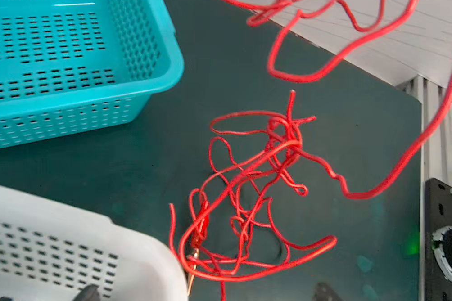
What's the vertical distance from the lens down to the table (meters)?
0.316

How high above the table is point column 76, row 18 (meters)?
0.000

